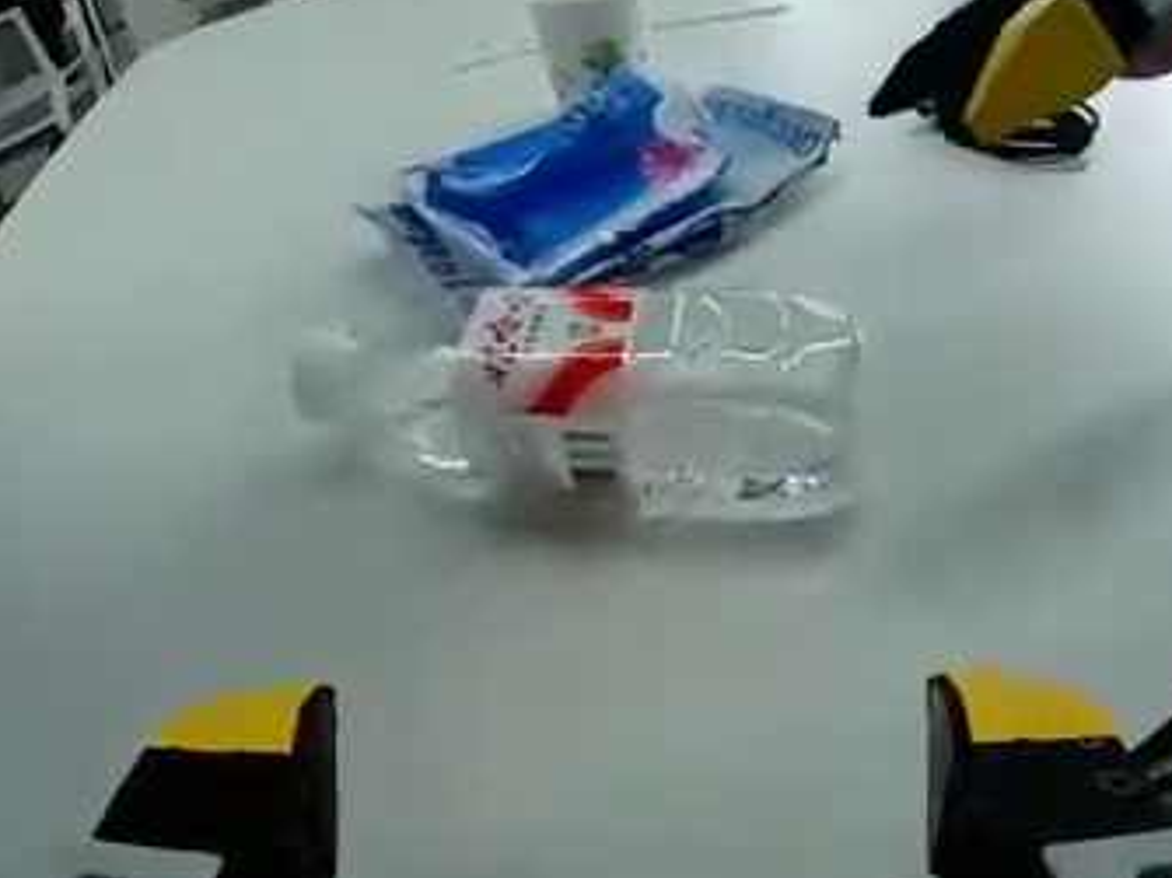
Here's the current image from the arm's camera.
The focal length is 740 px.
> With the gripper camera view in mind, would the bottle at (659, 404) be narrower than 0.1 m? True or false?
true
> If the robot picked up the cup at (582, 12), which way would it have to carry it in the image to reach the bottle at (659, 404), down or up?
down
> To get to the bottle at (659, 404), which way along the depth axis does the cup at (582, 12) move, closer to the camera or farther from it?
closer
